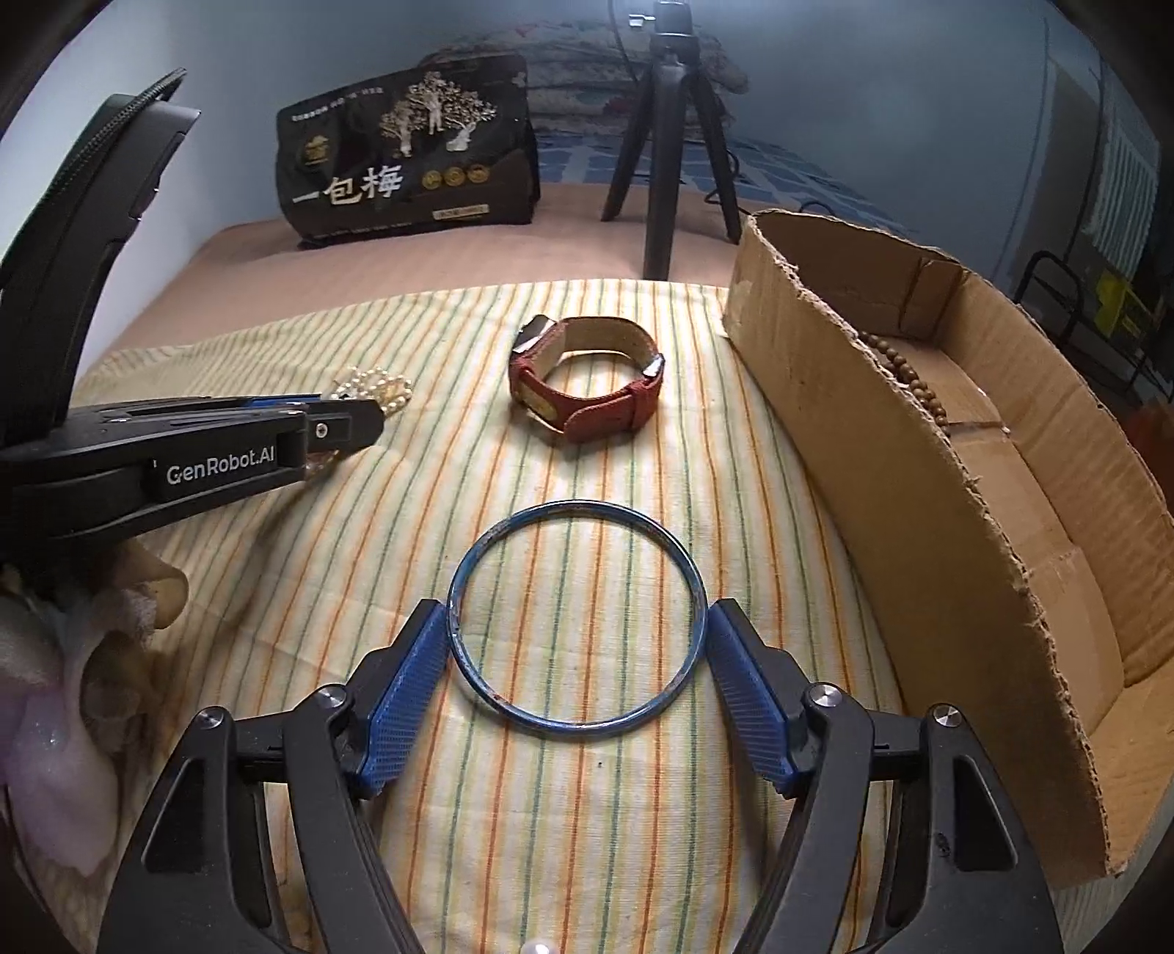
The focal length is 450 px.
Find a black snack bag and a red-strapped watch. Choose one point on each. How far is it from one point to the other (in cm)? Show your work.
Black snack bag: at (434, 147), depth ≈ 26.2 cm
Red-strapped watch: at (544, 339), depth ≈ 16.4 cm
Difference across the image ≈ 22.8 cm
Depth difference = 26.2 - 16.4 = 9.8 cm
Distance = √(difference across the image² + depth difference²) = √(22.8² + 9.8²) = 24.8 cm
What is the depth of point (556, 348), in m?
0.174
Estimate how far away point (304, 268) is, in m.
0.284
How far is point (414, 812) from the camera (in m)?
0.082
